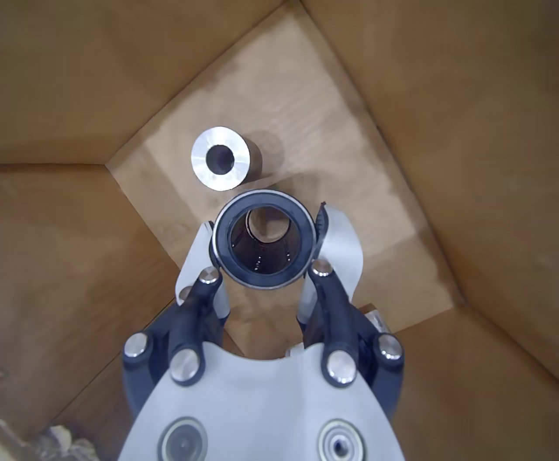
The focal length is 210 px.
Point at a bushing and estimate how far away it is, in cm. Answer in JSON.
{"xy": [225, 158], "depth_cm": 13.9}
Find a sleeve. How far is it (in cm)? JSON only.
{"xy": [262, 262], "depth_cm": 11.5}
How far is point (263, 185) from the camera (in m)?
0.17
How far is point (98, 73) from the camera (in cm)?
12.0
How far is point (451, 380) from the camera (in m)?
0.12
